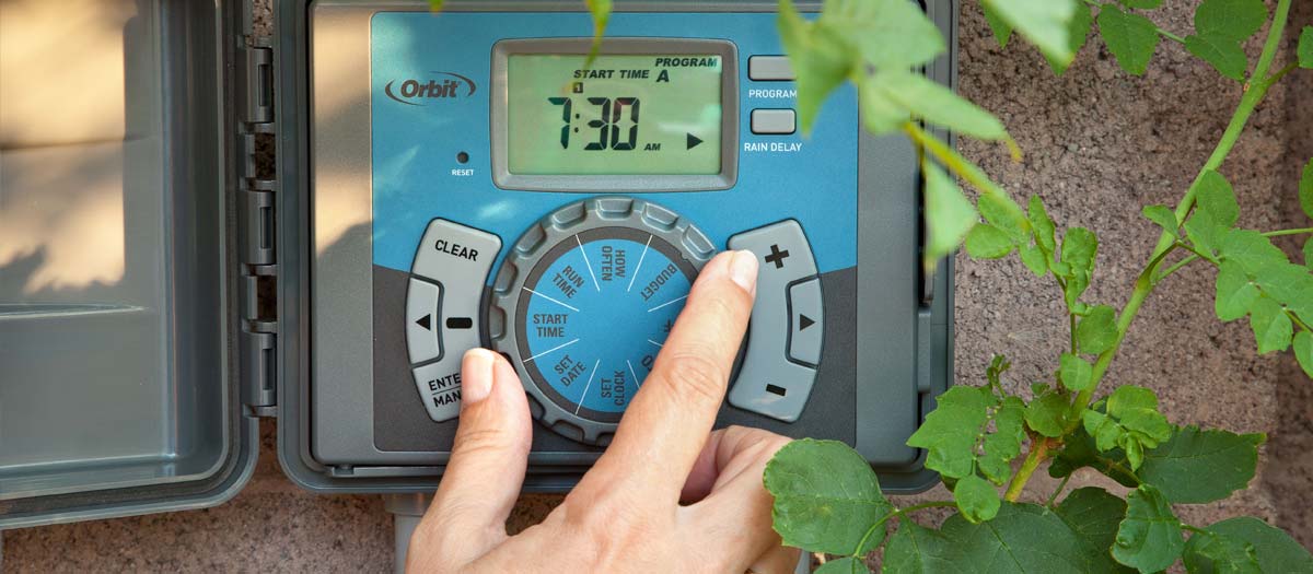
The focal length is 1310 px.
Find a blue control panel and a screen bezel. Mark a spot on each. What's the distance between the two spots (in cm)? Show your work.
Blue control panel: pixel (603, 239), depth ≈ 38.4 cm
Screen bezel: pixel (615, 179), depth ≈ 38.7 cm
Offset in the image plane ≈ 1.8 cm
Depth offset = 38.7 - 38.4 = 0.3 cm
Distance = sqrt(offset in the image plane^2 + depth offset^2) = sqrt(1.8^2 + 0.3^2) = 1.8 cm
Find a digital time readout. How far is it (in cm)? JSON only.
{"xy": [613, 114], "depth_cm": 38.6}
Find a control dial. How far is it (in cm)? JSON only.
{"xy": [592, 307], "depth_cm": 38.5}
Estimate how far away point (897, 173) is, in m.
0.385
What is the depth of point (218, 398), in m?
0.404
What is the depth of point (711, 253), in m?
0.384
